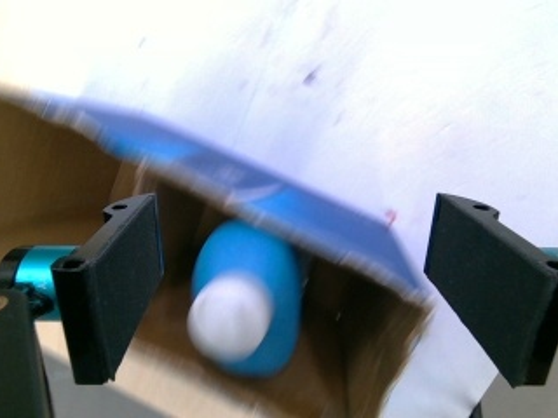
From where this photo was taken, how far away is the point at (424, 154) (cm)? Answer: ~31.7 centimetres
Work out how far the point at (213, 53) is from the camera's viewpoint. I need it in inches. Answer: ~12.8 inches
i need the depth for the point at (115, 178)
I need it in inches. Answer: ~14.0 inches
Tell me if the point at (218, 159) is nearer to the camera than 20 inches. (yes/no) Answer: yes
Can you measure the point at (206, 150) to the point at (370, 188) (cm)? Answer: ~14.1 centimetres
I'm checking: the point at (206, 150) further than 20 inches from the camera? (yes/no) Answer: no
